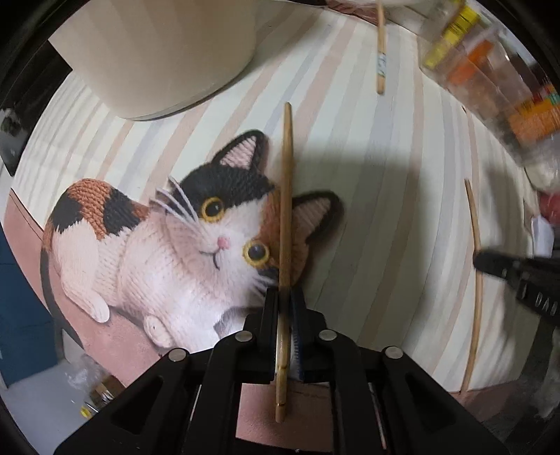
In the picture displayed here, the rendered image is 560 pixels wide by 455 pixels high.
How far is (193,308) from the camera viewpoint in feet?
0.408

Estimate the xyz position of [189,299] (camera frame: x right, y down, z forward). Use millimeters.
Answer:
(-59, 39, 125)

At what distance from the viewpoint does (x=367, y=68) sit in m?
0.150

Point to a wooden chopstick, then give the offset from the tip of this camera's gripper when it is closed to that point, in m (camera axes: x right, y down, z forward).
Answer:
(286, 196), offset (0.003, -0.061, 0.002)

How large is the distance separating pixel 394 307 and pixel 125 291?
7.59 inches

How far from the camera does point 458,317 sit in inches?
5.21

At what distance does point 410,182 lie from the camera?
140 mm

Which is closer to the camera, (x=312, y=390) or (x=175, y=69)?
(x=175, y=69)

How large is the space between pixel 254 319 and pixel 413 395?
2.87 inches

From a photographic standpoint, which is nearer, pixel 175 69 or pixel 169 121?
pixel 175 69

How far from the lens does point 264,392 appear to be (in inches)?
4.77

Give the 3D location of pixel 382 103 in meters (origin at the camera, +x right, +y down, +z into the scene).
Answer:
(0.089, -0.118, 0.146)

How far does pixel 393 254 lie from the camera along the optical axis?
13.4cm

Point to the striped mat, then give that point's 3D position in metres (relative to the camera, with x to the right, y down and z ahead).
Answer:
(385,196), at (0.074, -0.029, 0.137)

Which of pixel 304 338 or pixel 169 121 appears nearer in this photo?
pixel 304 338

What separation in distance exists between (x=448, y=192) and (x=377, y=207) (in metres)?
0.081

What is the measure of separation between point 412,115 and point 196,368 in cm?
23.6

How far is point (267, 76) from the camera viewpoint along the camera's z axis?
0.142m

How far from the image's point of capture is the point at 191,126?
135 millimetres

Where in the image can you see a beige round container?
(158, 53)
